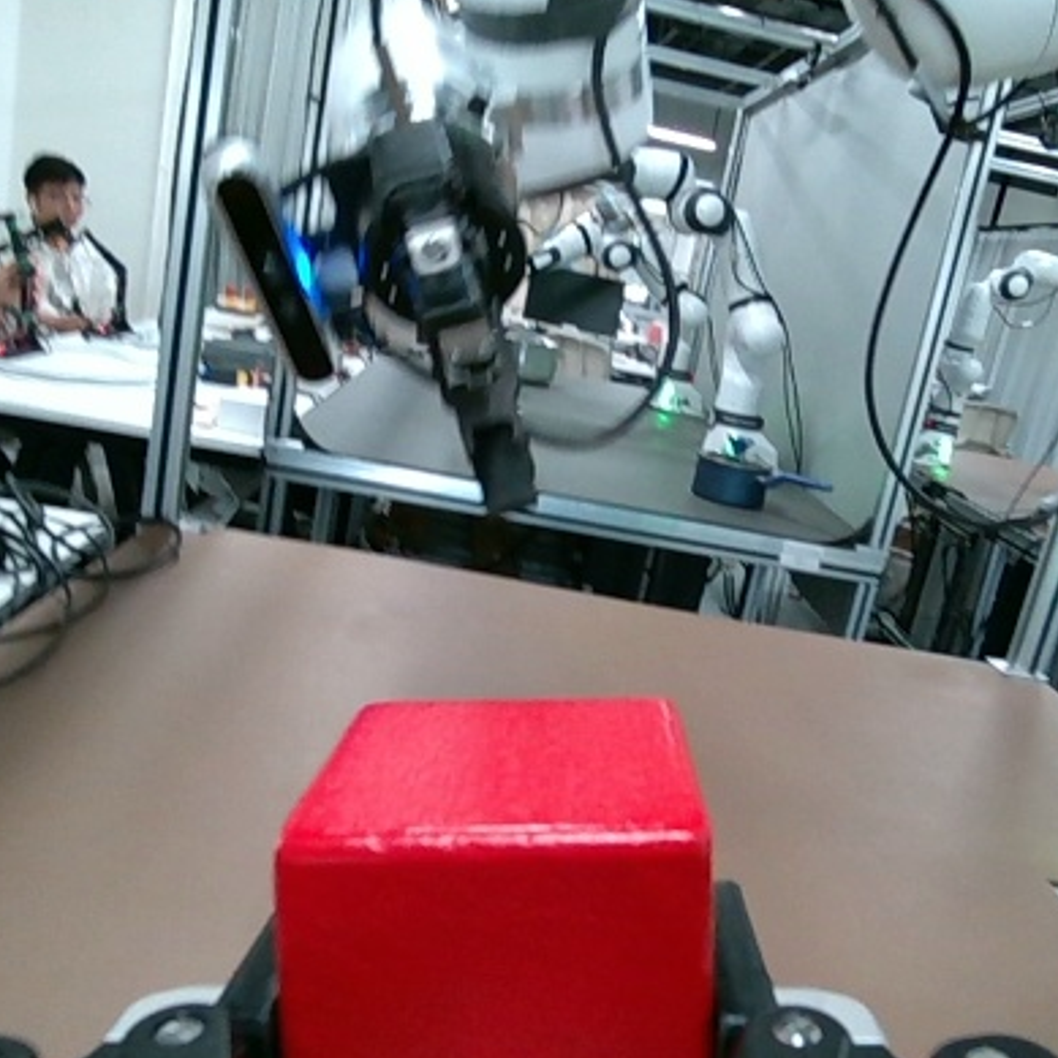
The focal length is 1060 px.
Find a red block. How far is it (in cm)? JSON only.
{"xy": [496, 926], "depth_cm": 11.8}
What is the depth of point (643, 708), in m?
0.16
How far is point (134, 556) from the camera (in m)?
1.26
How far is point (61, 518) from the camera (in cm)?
131.8
